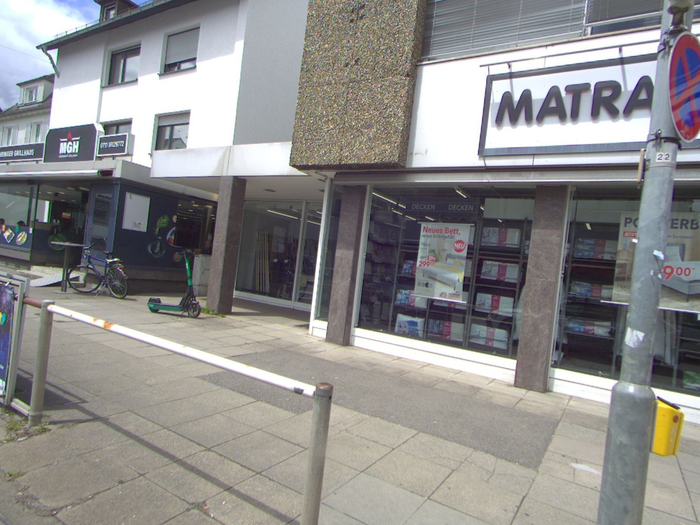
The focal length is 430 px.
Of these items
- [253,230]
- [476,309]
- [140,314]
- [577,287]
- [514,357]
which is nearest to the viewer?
[577,287]

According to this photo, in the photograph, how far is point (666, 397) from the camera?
5080mm

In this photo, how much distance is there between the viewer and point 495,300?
715cm

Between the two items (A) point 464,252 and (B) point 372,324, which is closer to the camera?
(A) point 464,252

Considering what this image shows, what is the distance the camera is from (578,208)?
6.57m

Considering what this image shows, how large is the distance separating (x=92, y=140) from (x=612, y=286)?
486 inches

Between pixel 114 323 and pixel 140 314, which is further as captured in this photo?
pixel 140 314

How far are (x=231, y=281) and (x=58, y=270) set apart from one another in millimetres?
6682

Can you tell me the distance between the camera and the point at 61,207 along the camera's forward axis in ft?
63.7

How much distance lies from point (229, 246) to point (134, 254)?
3.40 meters

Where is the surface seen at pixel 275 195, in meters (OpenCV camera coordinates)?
(-1.88, -1.64, 11.08)

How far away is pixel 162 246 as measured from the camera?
11748 mm

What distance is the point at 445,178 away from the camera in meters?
6.37

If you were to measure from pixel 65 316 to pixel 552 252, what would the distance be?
7951 millimetres

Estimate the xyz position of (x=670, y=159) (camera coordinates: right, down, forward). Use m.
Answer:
(1.30, -0.40, 1.72)

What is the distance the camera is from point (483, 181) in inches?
239

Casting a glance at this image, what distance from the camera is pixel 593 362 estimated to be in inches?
256

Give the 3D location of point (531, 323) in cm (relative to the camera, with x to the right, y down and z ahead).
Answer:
(248, 79, 579)

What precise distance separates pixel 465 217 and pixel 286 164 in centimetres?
354

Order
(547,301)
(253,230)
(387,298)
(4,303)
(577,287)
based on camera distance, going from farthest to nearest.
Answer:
1. (253,230)
2. (387,298)
3. (577,287)
4. (547,301)
5. (4,303)

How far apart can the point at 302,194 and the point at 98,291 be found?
5.22 meters

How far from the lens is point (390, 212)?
31.1 feet

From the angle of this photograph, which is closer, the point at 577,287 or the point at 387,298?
the point at 577,287
